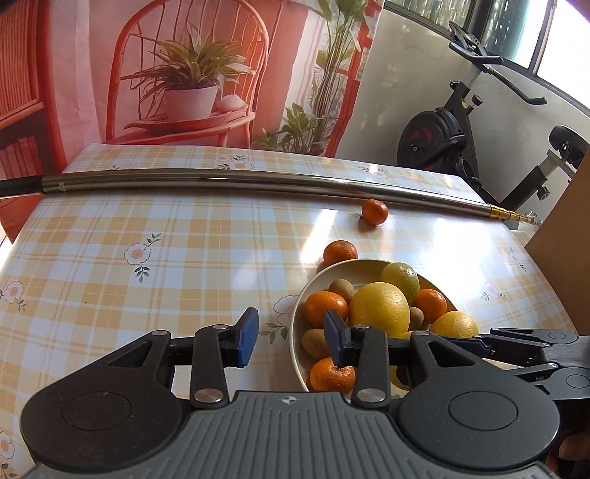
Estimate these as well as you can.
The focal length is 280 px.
- Find the counter and give the pixel.
- (x=148, y=236)
- Find the bowl and give the pixel.
- (x=297, y=332)
- Between the metal pole at (x=236, y=181) and point (x=301, y=206), how far is it? Use cm.
- About 9.5 centimetres
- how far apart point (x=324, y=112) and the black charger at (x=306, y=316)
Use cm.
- I can't answer that: there isn't a black charger in the photo.
